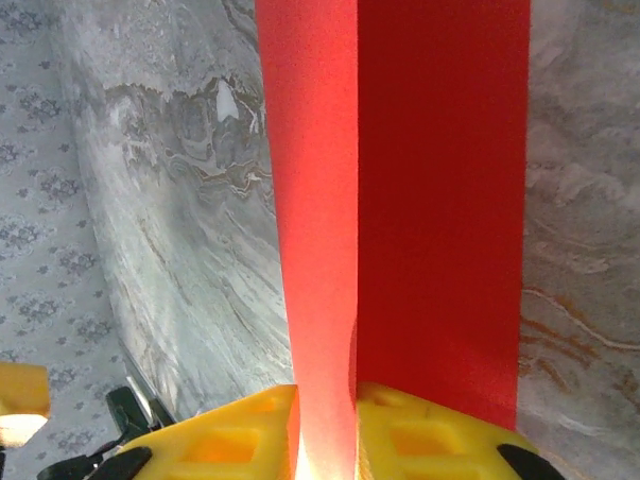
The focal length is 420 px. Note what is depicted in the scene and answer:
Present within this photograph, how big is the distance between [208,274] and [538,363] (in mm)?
201

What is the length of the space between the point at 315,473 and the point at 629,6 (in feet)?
0.651

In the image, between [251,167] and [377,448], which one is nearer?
[377,448]

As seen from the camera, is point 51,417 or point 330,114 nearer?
point 330,114

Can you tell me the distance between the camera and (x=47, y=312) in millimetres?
622

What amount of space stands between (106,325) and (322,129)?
672 mm

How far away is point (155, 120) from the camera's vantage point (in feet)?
0.896

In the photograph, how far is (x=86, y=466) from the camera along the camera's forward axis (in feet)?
1.267

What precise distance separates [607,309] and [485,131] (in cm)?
4.2

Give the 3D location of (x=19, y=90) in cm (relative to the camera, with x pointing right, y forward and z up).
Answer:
(-41.6, 57.1, 20.7)

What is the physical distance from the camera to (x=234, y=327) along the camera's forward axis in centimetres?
23.9

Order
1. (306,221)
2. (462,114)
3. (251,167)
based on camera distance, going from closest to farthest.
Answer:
1. (462,114)
2. (306,221)
3. (251,167)

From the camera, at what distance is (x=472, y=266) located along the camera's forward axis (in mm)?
93

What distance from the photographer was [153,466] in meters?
0.059

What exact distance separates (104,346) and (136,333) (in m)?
0.205

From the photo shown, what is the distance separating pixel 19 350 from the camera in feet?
1.989

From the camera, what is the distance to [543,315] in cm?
8.8

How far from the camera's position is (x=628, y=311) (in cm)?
7.5

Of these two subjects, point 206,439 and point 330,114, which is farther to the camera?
point 330,114

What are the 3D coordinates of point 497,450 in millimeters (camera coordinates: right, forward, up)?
(27, 61, -32)

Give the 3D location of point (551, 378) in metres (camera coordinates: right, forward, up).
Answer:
(0.051, 0.090, -0.030)

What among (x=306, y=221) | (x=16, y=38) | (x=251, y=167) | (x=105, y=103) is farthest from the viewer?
(x=16, y=38)

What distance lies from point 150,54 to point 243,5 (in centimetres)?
12.6
